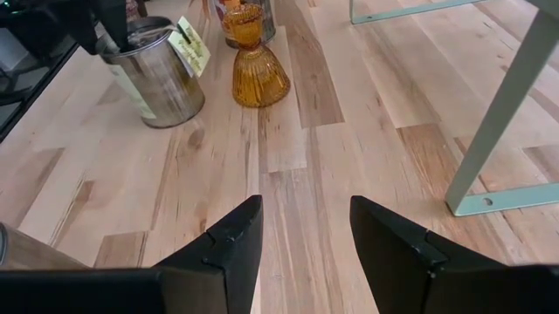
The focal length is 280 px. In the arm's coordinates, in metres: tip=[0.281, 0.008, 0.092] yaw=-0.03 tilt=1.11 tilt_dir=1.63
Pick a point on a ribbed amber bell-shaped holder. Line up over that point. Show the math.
Ribbed amber bell-shaped holder: at (260, 79)
Spot straight below the gripper: (329, 295)
Gap right in the picture: about -0.050 m
Gap up in the picture: about 0.211 m
Picture right, in the arm's axes = (cos(yaw), sin(yaw)) = (cos(-0.03), sin(-0.03)) = (1.000, -0.030)
Picture up, in the arm's axes = (-sin(yaw), cos(yaw)) = (0.030, 1.000)
Move = gap right * picture right + gap up * picture up = -0.050 * (1.000, -0.030) + 0.211 * (0.030, 1.000) = (-0.044, 0.212) m
Target = tip + move = (0.281, 0.008) + (-0.044, 0.212) = (0.237, 0.220) m
Distance to move = sqrt((-0.044)^2 + 0.212^2) = 0.217 m
Lined up to begin with (within 0.02 m)? 0.217 >= 0.02, so no
